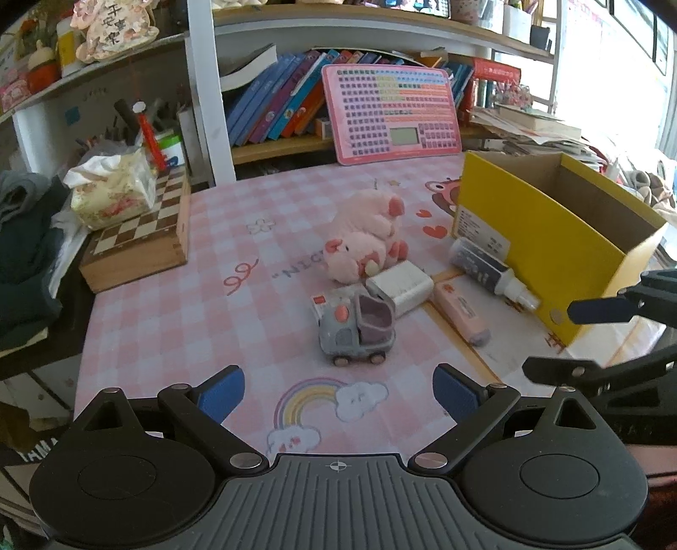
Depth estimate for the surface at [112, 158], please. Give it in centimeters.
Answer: 34.0 cm.
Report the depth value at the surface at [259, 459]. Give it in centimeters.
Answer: Roughly 6.1 cm from the viewpoint.
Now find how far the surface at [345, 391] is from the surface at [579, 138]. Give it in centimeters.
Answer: Around 88.5 cm, point to point.
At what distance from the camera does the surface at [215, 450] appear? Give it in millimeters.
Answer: That's 62 mm.
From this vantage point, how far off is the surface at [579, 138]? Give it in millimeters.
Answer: 596 mm.
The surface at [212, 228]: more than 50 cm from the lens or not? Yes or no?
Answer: No.
